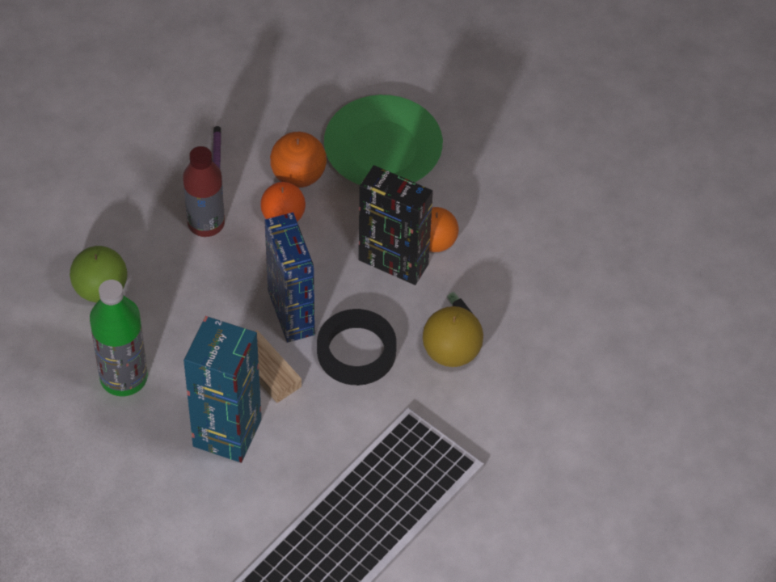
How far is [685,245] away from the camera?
3.150m

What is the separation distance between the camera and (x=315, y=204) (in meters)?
3.177

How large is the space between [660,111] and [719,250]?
25.6cm

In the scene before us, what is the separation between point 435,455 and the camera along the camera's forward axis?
2.936 metres

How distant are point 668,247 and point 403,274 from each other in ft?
1.230

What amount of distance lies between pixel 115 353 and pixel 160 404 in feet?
0.390

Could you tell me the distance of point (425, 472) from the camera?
9.588 ft

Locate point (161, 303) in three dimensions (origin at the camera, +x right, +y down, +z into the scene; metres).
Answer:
(-0.310, 0.017, 3.080)

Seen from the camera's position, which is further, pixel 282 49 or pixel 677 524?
pixel 282 49

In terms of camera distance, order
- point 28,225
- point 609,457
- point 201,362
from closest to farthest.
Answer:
point 201,362 → point 609,457 → point 28,225

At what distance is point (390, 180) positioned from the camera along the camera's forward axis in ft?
9.796

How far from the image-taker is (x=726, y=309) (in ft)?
10.141

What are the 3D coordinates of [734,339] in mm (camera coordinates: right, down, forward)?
(471, 65, 3065)

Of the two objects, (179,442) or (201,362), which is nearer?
(201,362)

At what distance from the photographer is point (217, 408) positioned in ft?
9.338

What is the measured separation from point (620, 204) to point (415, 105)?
33.0 centimetres

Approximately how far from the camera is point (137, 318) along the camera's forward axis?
2.887 m
